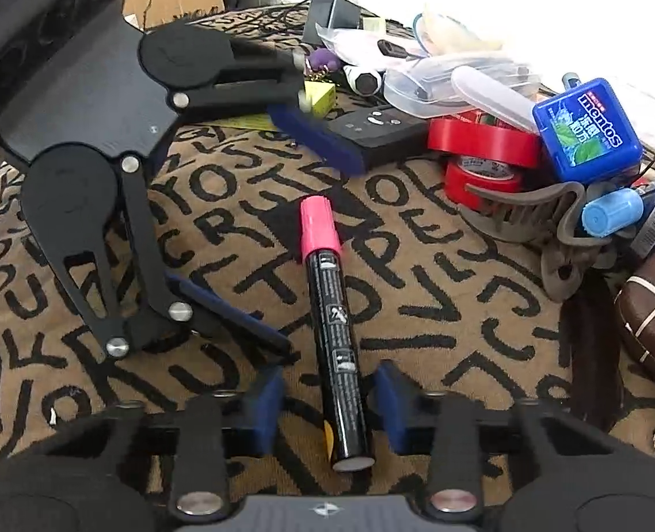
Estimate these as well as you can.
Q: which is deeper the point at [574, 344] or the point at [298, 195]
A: point at [298, 195]
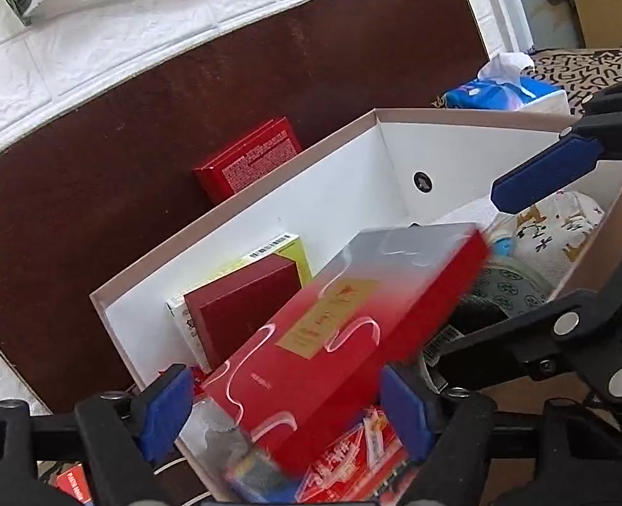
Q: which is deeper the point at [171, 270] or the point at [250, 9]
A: point at [250, 9]
